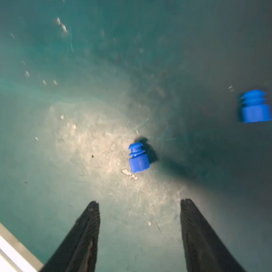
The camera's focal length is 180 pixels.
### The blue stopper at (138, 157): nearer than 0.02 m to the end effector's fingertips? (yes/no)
no

